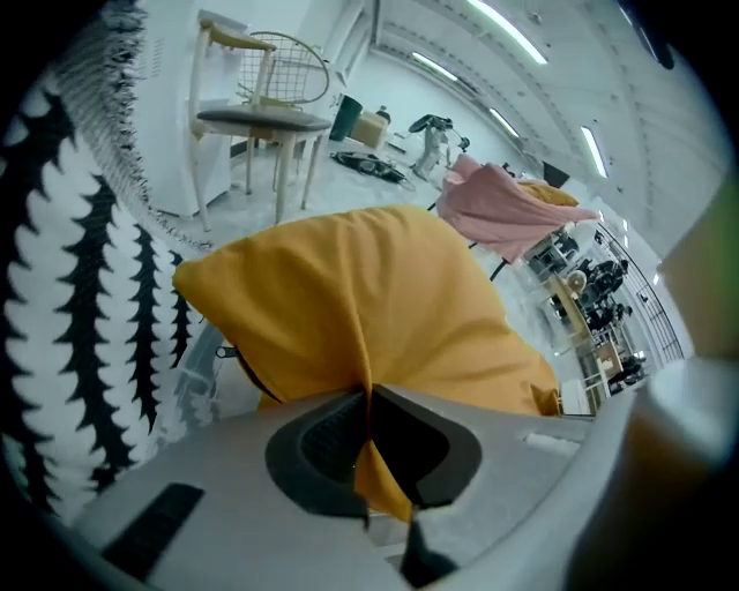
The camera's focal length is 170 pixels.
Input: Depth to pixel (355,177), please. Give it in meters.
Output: About 1.36m.
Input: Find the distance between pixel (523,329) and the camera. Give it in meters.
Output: About 1.15m.
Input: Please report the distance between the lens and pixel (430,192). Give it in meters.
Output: About 2.25m.
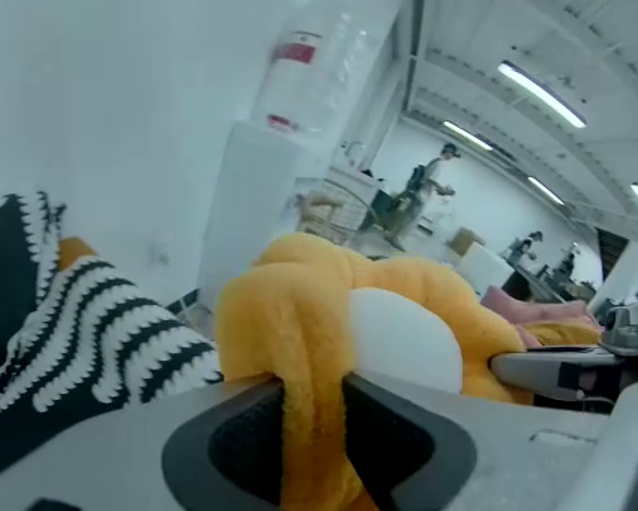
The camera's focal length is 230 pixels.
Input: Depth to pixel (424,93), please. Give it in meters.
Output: About 4.14m.
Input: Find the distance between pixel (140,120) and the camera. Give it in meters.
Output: About 0.41m.
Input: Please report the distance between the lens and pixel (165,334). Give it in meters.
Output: About 0.29m.
